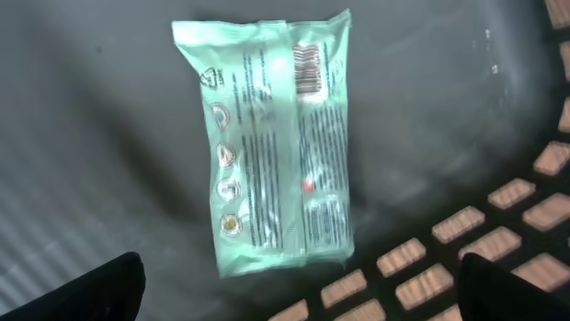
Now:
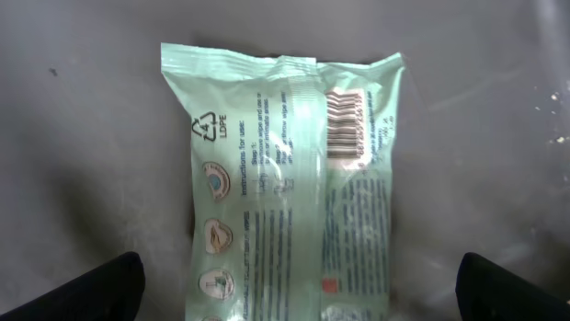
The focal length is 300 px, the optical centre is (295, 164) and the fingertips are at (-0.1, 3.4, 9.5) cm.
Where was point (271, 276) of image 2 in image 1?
[265, 180]
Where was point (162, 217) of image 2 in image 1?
[188, 148]
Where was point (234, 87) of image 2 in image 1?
[226, 49]
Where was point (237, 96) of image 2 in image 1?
[229, 55]
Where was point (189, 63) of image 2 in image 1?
[194, 34]
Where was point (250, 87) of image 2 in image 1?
[237, 48]
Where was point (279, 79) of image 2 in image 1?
[258, 39]
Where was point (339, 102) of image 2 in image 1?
[303, 52]
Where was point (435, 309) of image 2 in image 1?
[396, 207]
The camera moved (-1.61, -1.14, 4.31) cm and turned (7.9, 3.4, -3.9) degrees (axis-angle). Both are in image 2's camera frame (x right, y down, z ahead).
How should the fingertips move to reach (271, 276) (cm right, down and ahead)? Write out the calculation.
Match in image 1: (265, 180)
Lens distortion: small
Corrected for the turn = (265, 180) rotated by (-7.9, -3.4, 3.9) degrees = (244, 220)
Shift in y = 220 − 276 = -56 px
Pixels from centre = 220 − 164 = 56 px
Depth = (focal length × move down − pixels from centre × move ahead) ÷ shift = (300 × (-1.14) − 56 × 4.31) ÷ (-56) = (-342 − 241.36) ÷ (-56) = -583.36 ÷ (-56) = 10.4 cm
Right of the camera = (x − centre x) × depth ÷ focal length = (271 − 295) × 10.4 ÷ 300 = -0.8 cm
Down from the camera = (y − centre y) × depth ÷ focal length = (276 − 164) × 10.4 ÷ 300 = 3.9 cm
From the fingertips = (right, down, depth) − fingertips = (-0.8, 3.9, 10.4) − (-0.1, 3.4, 9.5) = (-0.7, 0.5, 0.9) cm
Would the fingertips close on that exact spot? maybe
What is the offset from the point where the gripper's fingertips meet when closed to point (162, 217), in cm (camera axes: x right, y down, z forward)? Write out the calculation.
Match in image 1: (188, 148)
Lens distortion: small
Corrected for the turn = (188, 148) rotated by (-7.9, -3.4, 3.9) degrees = (167, 181)
Shift in y = 181 − 217 = -36 px
Pixels from centre = 181 − 164 = 17 px
Depth = (focal length × move down − pixels from centre × move ahead) ÷ shift = (300 × (-1.14) − 17 × 4.31) ÷ (-36) = (-342 − 73.27) ÷ (-36) = -415.27 ÷ (-36) = 11.5 cm
Right of the camera = (x − centre x) × depth ÷ focal length = (162 − 295) × 11.5 ÷ 300 = -5.1 cm
Down from the camera = (y − centre y) × depth ÷ focal length = (217 − 164) × 11.5 ÷ 300 = 2.0 cm
From the fingertips = (right, down, depth) − fingertips = (-5.1, 2.0, 11.5) − (-0.1, 3.4, 9.5) = (-5.0, -1.4, 2.0) cm
Would the fingertips close on that exact spot? no
